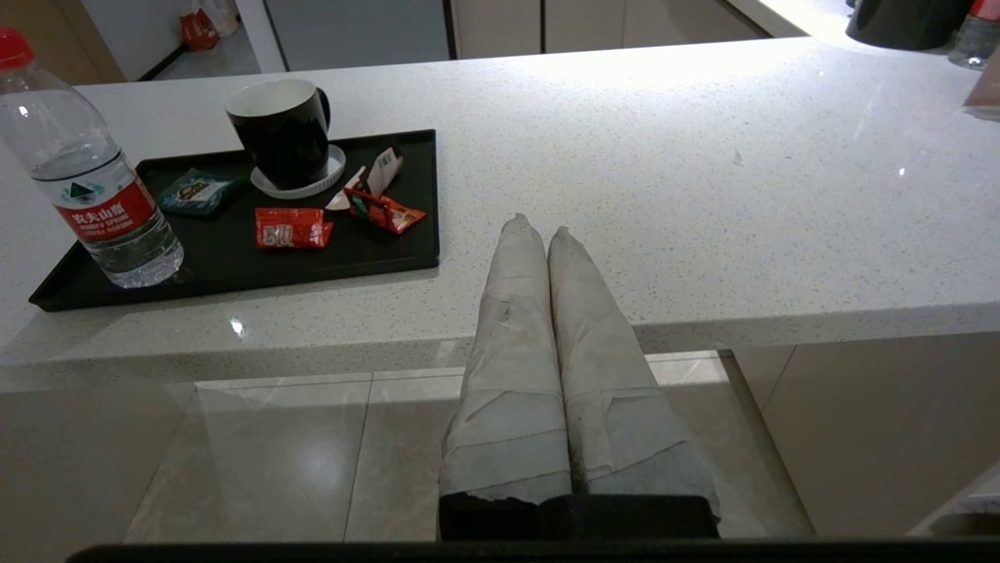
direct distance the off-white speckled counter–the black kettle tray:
45.7 cm
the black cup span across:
8.6 cm
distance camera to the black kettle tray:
44.3 cm
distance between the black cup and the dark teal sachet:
12.3 cm
